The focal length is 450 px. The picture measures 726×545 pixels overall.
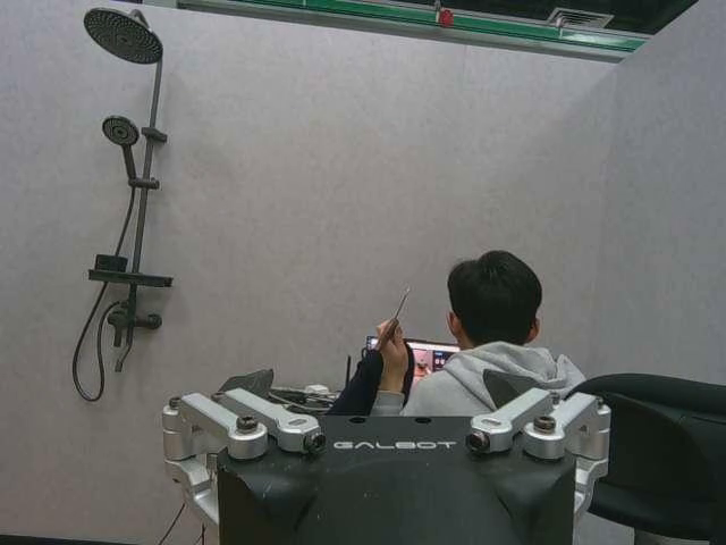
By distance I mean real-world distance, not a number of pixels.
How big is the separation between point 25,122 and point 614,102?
2.348 m

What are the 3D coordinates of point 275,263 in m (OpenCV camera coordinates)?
(-0.332, -0.050, 1.762)

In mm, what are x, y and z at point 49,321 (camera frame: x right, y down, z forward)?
(-1214, 176, 1730)

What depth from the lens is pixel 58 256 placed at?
5.681 ft

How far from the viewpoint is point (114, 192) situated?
1.739 m

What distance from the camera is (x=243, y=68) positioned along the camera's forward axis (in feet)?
5.762

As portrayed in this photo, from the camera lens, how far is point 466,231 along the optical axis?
1.791 meters

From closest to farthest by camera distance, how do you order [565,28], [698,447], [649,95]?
[698,447], [649,95], [565,28]

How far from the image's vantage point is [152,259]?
174.5 cm

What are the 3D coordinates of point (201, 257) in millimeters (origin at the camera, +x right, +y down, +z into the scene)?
(-622, -77, 1752)

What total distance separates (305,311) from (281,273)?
179 mm

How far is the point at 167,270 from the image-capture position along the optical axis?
1747 mm

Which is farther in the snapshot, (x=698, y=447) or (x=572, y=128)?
(x=572, y=128)

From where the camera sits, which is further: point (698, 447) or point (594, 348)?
point (594, 348)

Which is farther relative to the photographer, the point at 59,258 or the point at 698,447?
the point at 59,258

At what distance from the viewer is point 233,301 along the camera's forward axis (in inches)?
69.15

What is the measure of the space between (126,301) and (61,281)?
0.277 metres

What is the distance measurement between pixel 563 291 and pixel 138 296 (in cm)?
169.3

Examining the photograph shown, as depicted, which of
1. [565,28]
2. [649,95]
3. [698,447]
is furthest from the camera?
[565,28]

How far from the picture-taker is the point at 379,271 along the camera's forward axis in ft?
5.833

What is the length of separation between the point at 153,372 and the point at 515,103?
5.901 feet

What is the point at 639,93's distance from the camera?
5.436ft

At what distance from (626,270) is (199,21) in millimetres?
1893
